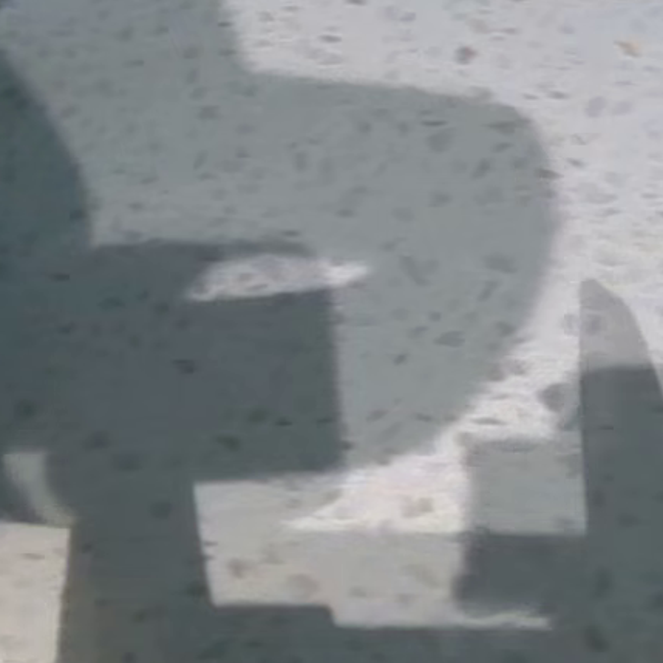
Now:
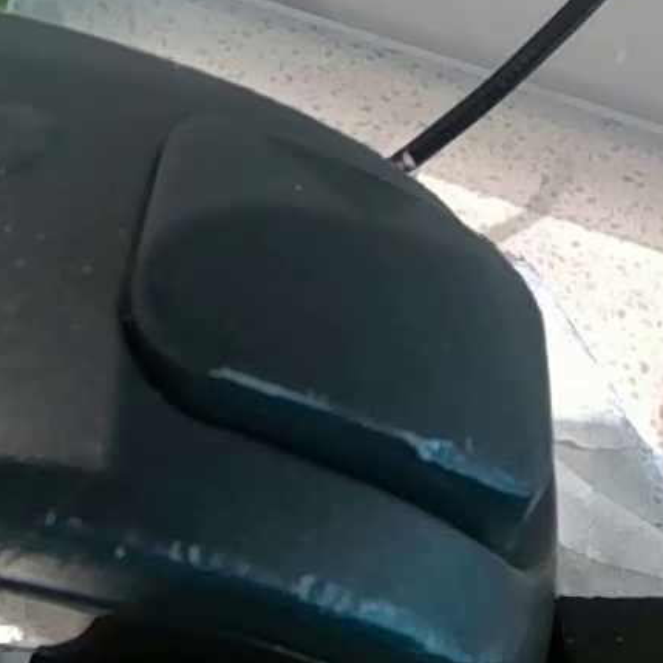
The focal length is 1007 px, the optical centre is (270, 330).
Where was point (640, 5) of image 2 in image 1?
out of view
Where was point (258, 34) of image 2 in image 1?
out of view
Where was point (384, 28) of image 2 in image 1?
out of view
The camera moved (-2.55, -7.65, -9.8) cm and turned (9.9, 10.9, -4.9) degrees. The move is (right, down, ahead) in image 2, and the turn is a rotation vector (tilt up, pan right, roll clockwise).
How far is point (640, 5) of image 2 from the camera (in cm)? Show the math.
In image 1: out of view, so can't triangulate
Depth by eye ≈ 33.5 cm
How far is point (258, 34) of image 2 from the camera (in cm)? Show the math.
In image 1: out of view, so can't triangulate
Depth by eye ≈ 37.7 cm
